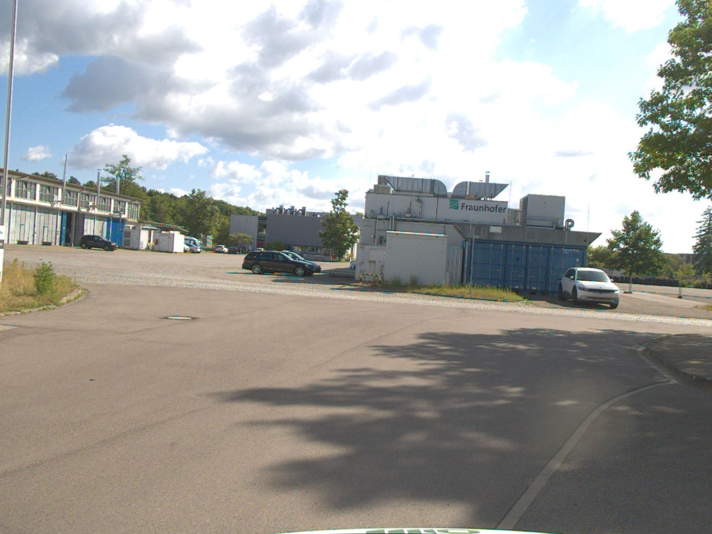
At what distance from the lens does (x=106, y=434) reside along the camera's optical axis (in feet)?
18.5

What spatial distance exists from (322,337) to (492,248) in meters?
25.9

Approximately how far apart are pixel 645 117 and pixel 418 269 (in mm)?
18666

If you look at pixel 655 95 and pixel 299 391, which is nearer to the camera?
pixel 299 391

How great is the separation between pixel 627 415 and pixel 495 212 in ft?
119

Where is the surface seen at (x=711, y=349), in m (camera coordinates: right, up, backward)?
(6.46, -1.42, -12.81)

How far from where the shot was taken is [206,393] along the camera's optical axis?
24.0ft

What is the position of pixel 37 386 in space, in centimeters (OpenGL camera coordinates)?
(-304, -110, -701)

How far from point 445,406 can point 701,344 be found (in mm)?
8815

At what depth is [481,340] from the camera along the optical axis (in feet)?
42.2

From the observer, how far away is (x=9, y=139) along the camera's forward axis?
19.4 m

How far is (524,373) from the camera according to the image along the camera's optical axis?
9686 millimetres

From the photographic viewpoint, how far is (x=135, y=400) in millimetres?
6801

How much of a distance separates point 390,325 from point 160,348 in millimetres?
5576

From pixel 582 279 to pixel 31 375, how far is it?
1088 inches

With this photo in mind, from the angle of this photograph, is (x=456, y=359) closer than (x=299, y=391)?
No

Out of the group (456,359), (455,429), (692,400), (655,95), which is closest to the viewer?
(455,429)

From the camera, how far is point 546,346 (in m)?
12.7

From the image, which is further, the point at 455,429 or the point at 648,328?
the point at 648,328

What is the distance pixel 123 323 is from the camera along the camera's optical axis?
12502 millimetres

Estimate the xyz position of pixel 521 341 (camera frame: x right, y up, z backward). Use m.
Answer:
(3.08, -1.33, -13.26)

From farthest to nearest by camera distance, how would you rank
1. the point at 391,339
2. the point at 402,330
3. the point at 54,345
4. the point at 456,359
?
the point at 402,330 → the point at 391,339 → the point at 456,359 → the point at 54,345

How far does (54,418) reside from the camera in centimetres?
594
